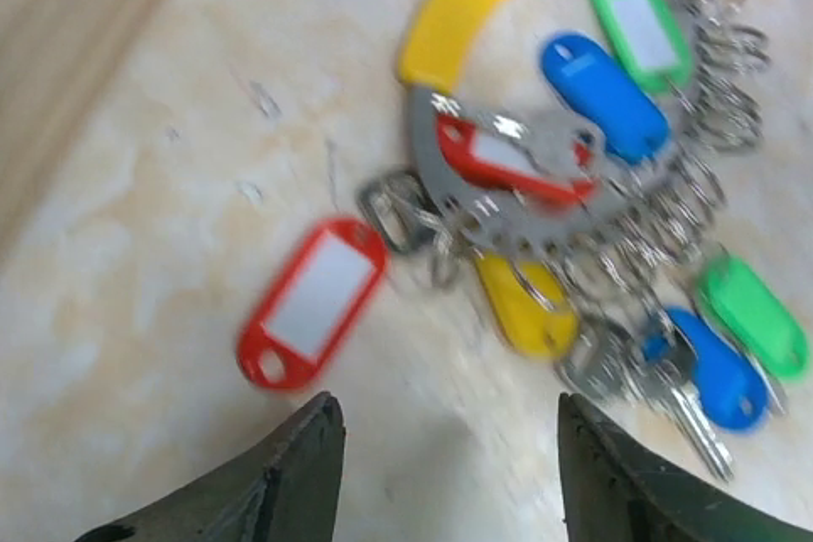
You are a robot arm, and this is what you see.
(1) After mirroring the image left-to-right, would the red tag @ column 312, row 304 sit to the right or left of the yellow-tagged key @ column 537, row 333?
Solution: Right
(2) Horizontally speaking, is the red tag @ column 312, row 304 between the green tag @ column 643, row 31 and the right edge of the image?
Solution: No
(3) Suppose the picture is drawn on a screen starting at its top row. Which shows up first, the yellow-tagged key @ column 537, row 333 or the green tag @ column 643, row 31?
Solution: The green tag
